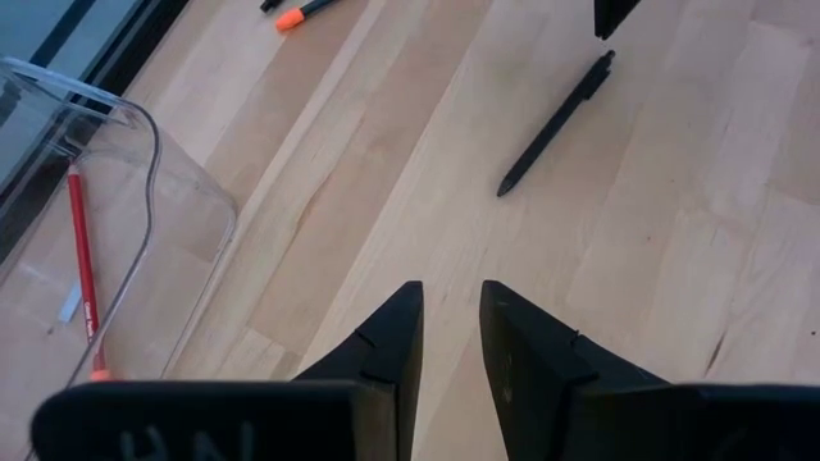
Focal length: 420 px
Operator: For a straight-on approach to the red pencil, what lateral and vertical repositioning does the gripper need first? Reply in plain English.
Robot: To face the red pencil head-on, the hand should translate 8.9 in left and 5.0 in down.
